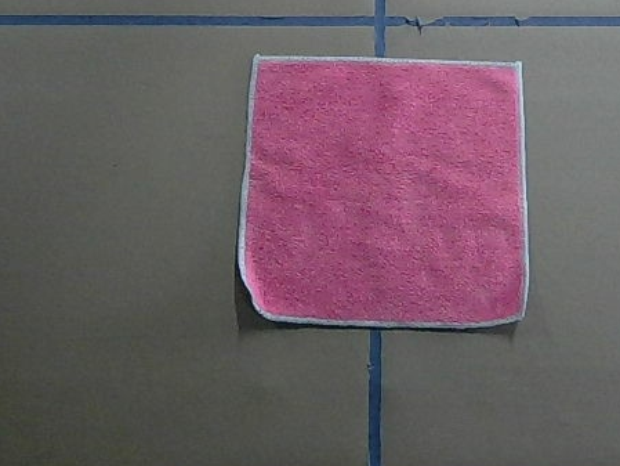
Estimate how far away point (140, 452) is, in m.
0.76
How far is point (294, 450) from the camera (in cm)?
76.3
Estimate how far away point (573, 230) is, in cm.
82.9
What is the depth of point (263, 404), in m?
0.77
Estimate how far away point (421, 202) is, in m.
0.83
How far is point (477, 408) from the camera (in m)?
0.78
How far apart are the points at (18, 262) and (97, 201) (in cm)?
8.1
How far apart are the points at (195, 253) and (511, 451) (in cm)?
30.7
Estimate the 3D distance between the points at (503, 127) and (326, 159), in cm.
15.9
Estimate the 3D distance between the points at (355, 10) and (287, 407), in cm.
36.0
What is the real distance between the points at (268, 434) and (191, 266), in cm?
15.5
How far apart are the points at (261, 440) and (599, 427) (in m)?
0.27
